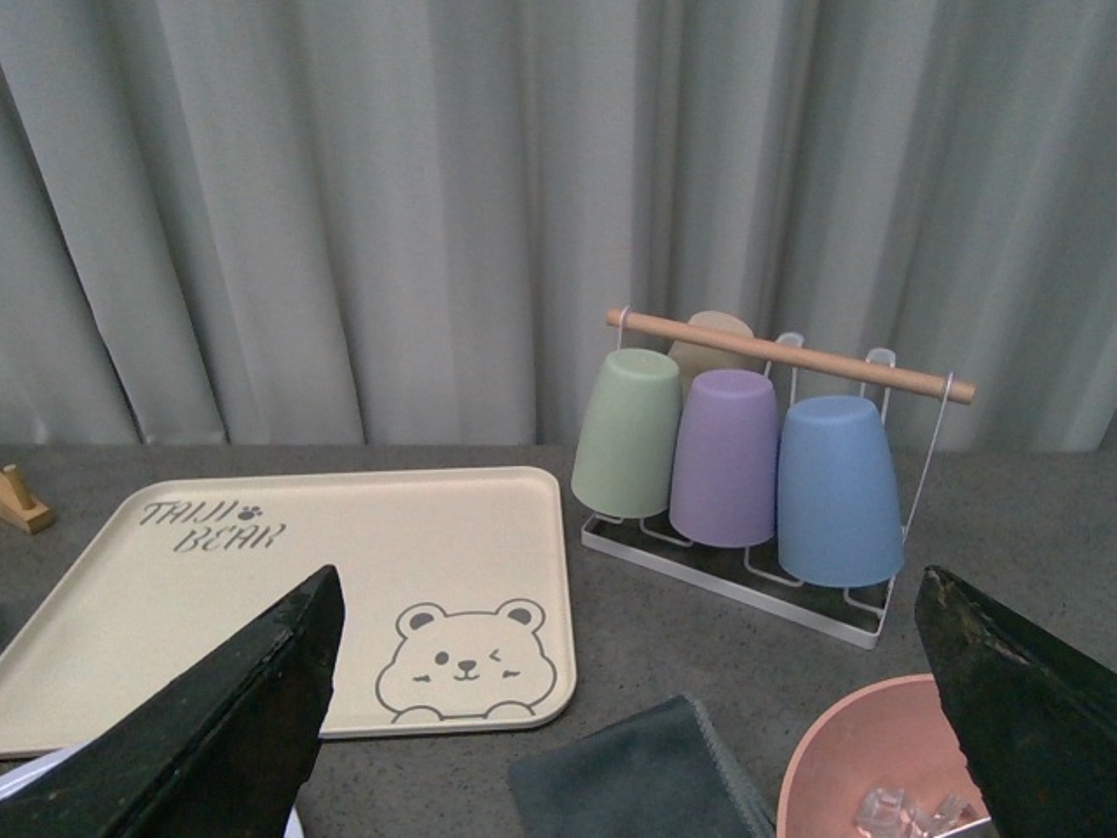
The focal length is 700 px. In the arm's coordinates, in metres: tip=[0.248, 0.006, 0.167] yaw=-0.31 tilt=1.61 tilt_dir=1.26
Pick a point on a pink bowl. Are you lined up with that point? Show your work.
Pink bowl: at (873, 769)
Going straight down, the gripper lands: below the picture
Offset right in the picture ≈ 0.139 m
Offset up in the picture ≈ 0.143 m
Picture right, in the arm's axes = (cos(yaw), sin(yaw)) = (cos(-0.31), sin(-0.31)) = (0.952, -0.305)
Picture up, in the arm's axes = (-sin(yaw), cos(yaw)) = (0.305, 0.952)
Move = offset right * picture right + offset up * picture up = 0.139 * (0.952, -0.305) + 0.143 * (0.305, 0.952) = (0.176, 0.094) m
Target = tip + move = (0.248, 0.006) + (0.176, 0.094) = (0.424, 0.100) m
Length of the move = sqrt(0.176^2 + 0.094^2) = 0.200 m
Lined up (within 0.02 m)? 0.200 >= 0.02, so no
